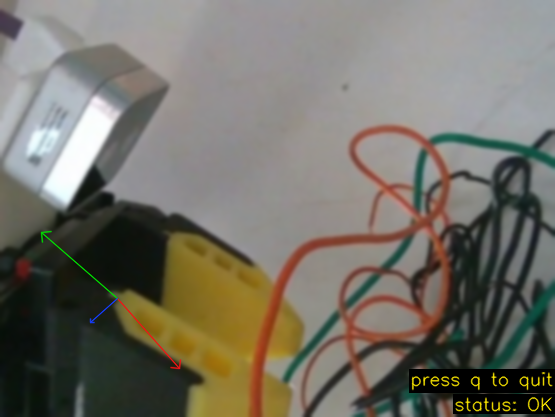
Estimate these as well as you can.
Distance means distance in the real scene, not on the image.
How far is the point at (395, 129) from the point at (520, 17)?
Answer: Around 65 mm
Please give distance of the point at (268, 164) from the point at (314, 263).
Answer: Around 65 mm
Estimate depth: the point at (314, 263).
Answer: Around 292 mm
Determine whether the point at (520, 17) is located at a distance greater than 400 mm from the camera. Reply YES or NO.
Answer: NO
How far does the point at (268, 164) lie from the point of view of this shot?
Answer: Around 327 mm
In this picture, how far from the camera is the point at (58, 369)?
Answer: Around 169 mm
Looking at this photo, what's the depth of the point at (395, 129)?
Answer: Around 273 mm
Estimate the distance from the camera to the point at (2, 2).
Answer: Around 697 mm
